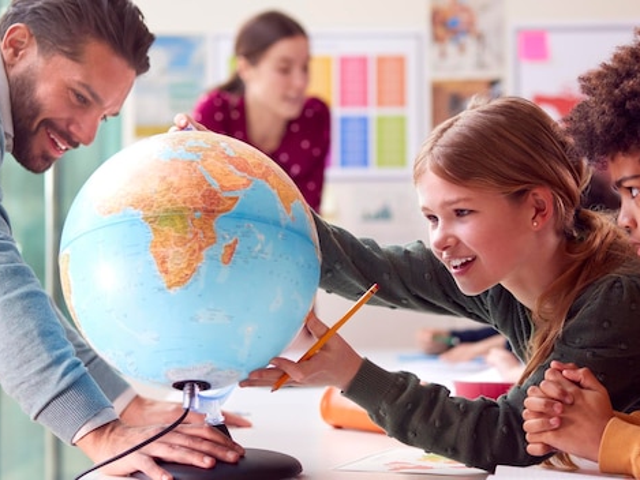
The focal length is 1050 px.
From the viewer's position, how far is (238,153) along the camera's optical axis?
130cm

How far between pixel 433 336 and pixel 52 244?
1654 mm

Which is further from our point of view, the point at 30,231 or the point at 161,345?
the point at 30,231

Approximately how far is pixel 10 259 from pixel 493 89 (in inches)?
140

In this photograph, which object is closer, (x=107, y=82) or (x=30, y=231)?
(x=107, y=82)

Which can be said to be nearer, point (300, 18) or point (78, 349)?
point (78, 349)

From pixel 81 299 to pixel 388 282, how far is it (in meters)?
0.53

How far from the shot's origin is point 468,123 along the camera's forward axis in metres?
1.44

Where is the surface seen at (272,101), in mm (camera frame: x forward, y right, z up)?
(3608, -164, 475)

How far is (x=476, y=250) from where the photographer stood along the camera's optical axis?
141cm

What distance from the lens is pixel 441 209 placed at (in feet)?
4.68

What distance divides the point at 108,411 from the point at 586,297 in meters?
0.63

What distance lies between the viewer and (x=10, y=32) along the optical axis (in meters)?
1.91

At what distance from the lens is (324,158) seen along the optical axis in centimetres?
386

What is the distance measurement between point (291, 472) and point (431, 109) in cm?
340

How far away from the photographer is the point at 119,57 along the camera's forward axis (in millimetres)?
1922

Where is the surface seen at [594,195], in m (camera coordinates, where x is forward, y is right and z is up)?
(2.04, 0.53, 0.09)

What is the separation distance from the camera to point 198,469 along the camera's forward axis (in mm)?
1270

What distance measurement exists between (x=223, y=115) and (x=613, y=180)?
2419 mm

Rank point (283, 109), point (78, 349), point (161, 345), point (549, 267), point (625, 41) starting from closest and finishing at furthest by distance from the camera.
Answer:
point (161, 345), point (549, 267), point (78, 349), point (283, 109), point (625, 41)

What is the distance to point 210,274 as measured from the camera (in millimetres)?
1198

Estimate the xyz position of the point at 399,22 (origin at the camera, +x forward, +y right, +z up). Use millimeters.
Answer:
(4545, 342, 940)

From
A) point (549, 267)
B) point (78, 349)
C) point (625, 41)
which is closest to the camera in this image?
point (549, 267)
